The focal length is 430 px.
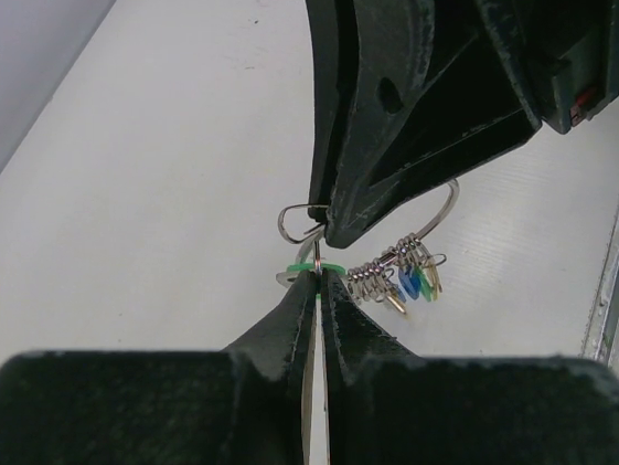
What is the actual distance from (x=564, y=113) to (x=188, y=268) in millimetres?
397

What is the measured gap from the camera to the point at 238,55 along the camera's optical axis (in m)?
0.541

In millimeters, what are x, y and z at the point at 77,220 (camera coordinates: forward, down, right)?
(518, -15, -275)

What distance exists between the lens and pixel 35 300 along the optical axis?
19.41 inches

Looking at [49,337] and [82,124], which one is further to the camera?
[82,124]

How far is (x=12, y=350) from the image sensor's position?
47.8cm

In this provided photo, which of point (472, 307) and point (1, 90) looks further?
point (1, 90)

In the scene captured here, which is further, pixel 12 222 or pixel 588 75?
pixel 12 222

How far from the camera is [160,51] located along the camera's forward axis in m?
0.585

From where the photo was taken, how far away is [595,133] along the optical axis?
1.254 feet

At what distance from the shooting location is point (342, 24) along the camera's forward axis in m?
0.100

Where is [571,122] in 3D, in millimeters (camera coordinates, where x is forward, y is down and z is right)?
(119, -31, 74)

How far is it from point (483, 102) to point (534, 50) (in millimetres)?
29

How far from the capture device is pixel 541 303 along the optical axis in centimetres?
34.7

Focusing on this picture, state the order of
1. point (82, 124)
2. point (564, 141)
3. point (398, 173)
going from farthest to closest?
point (82, 124) → point (564, 141) → point (398, 173)

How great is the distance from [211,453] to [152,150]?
1.765 ft

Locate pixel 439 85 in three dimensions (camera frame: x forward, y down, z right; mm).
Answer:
(119, -41, 36)

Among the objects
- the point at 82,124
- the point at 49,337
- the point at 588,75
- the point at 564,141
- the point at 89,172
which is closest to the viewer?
the point at 588,75

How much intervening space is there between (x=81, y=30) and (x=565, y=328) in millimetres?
729

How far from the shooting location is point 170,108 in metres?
0.540

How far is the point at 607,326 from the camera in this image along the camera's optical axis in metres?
0.330

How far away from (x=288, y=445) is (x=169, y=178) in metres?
0.478

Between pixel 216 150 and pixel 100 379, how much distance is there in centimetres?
48.3
